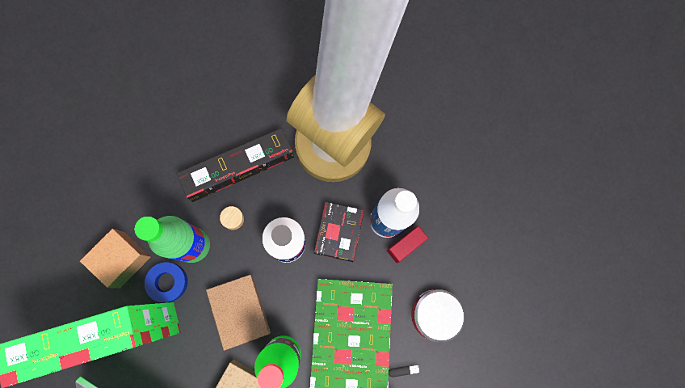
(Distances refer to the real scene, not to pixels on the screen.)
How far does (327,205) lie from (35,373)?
1.534ft

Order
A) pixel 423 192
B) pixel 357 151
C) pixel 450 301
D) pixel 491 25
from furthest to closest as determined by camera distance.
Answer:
pixel 491 25
pixel 423 192
pixel 450 301
pixel 357 151

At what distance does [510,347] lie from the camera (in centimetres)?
83.3

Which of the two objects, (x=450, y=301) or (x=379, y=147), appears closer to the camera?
(x=450, y=301)

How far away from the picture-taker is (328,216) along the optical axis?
0.83 m

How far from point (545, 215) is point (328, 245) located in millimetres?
399

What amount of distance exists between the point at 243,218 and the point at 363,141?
262 mm

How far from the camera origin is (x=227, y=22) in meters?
0.92

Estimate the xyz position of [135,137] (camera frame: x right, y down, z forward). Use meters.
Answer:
(-0.369, -0.100, 0.869)

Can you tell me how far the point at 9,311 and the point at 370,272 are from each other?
60.0 centimetres

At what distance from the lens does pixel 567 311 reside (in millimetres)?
851

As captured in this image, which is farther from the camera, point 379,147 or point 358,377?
point 379,147

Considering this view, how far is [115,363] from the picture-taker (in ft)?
2.61

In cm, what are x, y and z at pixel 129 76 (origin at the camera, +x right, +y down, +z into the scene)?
(-38.9, -21.5, 89.1)

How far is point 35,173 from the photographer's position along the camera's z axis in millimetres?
847

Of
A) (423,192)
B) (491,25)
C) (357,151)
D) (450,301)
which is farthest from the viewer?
(491,25)

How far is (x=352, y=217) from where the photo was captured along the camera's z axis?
0.83m

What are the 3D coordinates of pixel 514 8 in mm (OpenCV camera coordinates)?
(338, -365, 961)

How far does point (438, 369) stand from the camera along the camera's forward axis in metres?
0.82

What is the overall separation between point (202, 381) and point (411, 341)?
352 mm

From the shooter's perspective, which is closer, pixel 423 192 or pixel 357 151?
pixel 357 151

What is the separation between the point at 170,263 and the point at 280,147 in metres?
0.27

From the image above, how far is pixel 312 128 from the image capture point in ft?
2.33
